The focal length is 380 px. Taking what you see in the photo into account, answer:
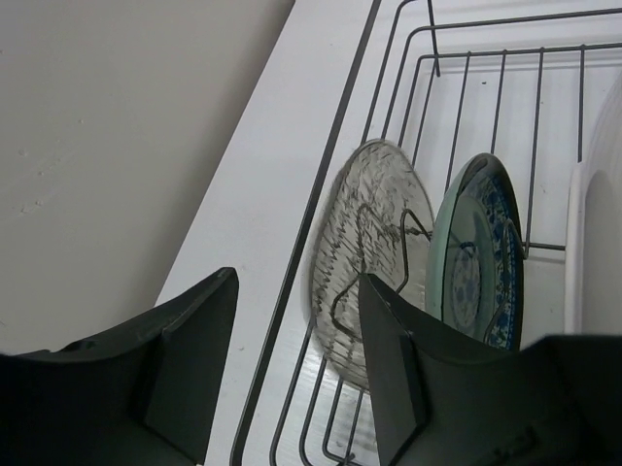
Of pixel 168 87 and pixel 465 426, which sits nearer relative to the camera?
pixel 465 426

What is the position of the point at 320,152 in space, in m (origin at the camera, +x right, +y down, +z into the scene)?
(0.010, -0.085, 0.390)

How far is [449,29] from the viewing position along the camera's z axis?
405 millimetres

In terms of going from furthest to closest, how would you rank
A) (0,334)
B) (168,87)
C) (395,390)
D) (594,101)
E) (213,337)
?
(168,87), (594,101), (0,334), (213,337), (395,390)

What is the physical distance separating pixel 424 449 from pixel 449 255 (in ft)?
0.377

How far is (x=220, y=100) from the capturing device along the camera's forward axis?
0.448 metres

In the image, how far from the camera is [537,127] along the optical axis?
32.5 cm

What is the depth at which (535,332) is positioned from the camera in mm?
259

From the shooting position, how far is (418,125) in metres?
0.366

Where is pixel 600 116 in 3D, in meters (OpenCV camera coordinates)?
(0.234, -0.097, 0.305)

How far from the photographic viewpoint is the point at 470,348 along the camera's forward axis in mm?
74

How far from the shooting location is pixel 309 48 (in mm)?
467

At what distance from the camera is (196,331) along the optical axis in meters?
0.104

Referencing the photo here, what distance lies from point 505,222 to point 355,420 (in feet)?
0.559

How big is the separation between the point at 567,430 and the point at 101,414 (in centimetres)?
6.2

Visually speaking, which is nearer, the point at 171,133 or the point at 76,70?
the point at 76,70

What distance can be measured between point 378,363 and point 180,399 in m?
0.052

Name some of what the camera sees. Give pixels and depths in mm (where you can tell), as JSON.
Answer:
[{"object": "blurred grey-looking plate", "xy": [369, 243]}, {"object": "teal-blue plate", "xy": [482, 257], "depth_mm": 221}]
